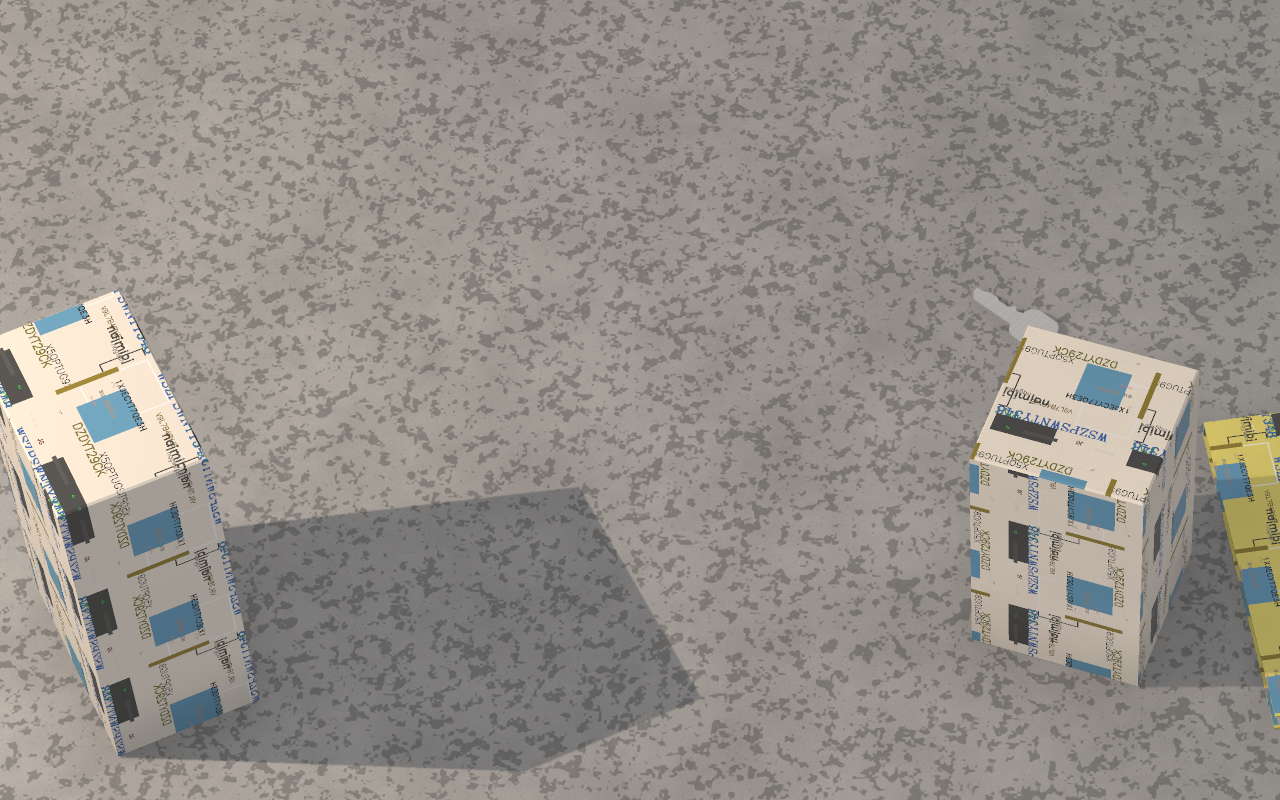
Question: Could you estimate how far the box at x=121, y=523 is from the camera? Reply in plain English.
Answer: Looking through the camera, the box at x=121, y=523 is about 1.88 m away.

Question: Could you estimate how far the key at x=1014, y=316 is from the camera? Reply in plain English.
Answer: Looking through the camera, the key at x=1014, y=316 is about 2.10 m away.

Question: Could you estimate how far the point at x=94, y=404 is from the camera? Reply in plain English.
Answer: Looking through the camera, the point at x=94, y=404 is about 1.90 m away.

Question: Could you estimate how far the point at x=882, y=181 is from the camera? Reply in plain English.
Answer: Looking through the camera, the point at x=882, y=181 is about 2.16 m away.

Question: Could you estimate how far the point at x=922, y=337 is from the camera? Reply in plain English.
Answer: Looking through the camera, the point at x=922, y=337 is about 2.10 m away.

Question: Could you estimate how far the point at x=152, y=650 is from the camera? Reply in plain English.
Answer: Looking through the camera, the point at x=152, y=650 is about 1.95 m away.

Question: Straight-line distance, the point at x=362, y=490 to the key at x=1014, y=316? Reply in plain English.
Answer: The key at x=1014, y=316 lies at a distance from the point at x=362, y=490 of about 0.29 m.

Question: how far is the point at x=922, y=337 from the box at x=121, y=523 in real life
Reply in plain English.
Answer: The distance from the box at x=121, y=523 to the point at x=922, y=337 is 0.40 m.

